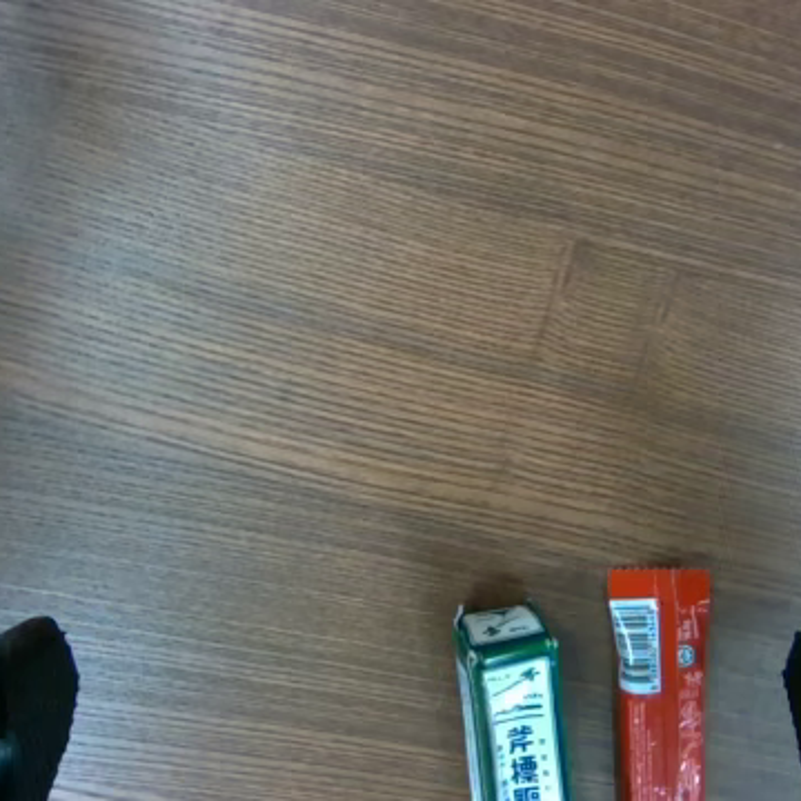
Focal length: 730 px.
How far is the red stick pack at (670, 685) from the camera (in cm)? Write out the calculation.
Physical size ≈ 2.9 cm
Edges: (619, 685), (701, 685)
Apparent size = 701 − 619 = 82 px
Distance from the camera = focal length × physical size / apparent size = 730 × 2.9 / 82 = 25.8 cm
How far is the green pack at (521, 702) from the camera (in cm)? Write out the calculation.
Physical size ≈ 3.2 cm
Edges: (462, 708), (562, 699)
Apparent size = √((562 − 462)² + (708 − 699)²) = 100 px
Distance from the camera = focal length × physical size / apparent size = 730 × 3.2 / 100 = 23.4 cm
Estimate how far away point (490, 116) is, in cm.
23.1
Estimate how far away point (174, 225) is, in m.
0.224
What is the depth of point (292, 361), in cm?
23.3
